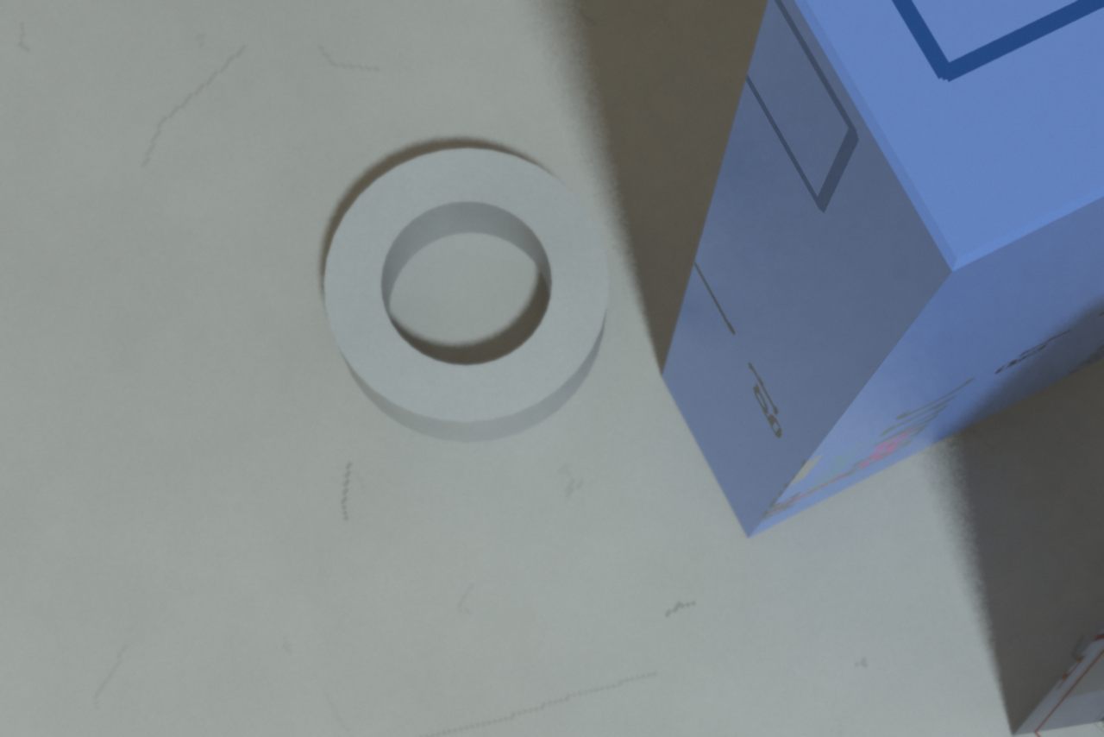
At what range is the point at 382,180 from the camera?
343mm

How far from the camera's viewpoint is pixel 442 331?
35.6 centimetres

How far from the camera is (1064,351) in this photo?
30.5cm

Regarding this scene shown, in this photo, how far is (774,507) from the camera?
12.28 inches

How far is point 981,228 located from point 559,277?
0.17 meters

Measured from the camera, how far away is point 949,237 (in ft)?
0.57

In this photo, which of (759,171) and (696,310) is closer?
(759,171)

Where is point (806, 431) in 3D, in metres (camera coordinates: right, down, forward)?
(0.037, 0.009, 0.261)

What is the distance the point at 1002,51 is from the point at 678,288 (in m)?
0.18

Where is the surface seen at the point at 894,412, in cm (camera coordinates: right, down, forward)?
(5.0, 0.6, 26.5)

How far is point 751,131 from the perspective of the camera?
21.7cm

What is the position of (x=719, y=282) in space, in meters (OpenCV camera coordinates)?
(0.025, -0.013, 0.269)

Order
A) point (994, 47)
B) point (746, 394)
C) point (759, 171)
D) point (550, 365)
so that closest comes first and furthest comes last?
point (994, 47), point (759, 171), point (746, 394), point (550, 365)

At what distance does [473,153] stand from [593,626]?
0.304ft

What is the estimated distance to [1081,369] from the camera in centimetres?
35.5

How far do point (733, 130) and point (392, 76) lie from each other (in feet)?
0.52

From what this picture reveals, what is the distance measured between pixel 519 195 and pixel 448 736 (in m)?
0.10

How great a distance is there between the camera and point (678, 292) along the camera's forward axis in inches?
14.09

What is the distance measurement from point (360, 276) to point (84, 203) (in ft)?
0.21

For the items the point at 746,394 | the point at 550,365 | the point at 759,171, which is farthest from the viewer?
the point at 550,365

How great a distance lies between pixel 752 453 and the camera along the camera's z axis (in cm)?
30.5

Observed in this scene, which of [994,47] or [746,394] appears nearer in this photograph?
[994,47]
